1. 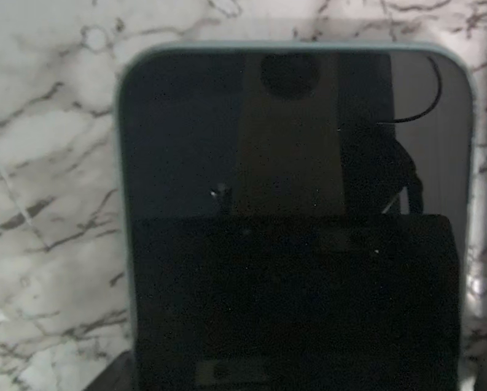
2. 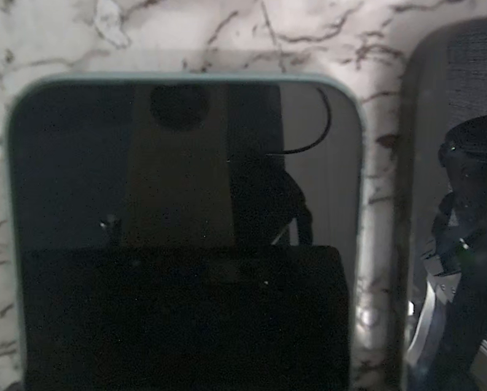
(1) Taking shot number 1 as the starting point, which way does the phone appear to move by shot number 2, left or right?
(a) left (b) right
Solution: (a)
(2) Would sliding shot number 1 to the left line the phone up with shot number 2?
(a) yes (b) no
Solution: (a)
